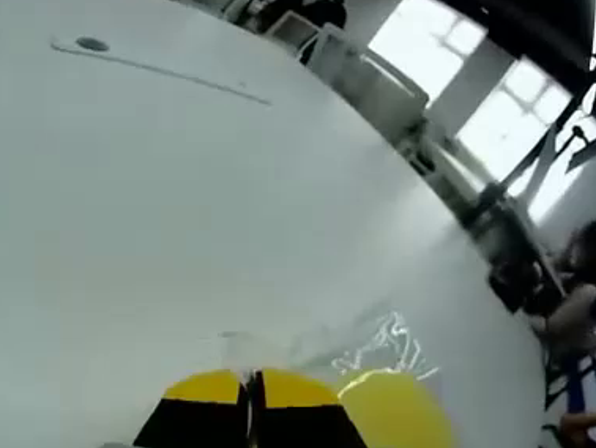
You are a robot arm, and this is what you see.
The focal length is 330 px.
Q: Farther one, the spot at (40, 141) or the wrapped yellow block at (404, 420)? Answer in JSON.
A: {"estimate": "spot at (40, 141)"}
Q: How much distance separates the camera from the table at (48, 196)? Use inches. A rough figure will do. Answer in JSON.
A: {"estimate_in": 5}
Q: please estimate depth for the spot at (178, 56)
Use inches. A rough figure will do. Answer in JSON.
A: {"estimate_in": 15}
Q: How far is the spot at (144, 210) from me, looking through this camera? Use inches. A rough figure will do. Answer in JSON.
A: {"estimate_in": 7}
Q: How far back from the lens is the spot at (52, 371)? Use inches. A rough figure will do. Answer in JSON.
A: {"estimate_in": 3}
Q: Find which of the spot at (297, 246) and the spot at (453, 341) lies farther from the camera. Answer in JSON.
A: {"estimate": "spot at (453, 341)"}
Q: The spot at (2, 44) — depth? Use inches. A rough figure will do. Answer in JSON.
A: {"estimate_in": 7}
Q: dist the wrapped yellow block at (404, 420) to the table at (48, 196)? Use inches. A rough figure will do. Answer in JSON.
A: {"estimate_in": 8}
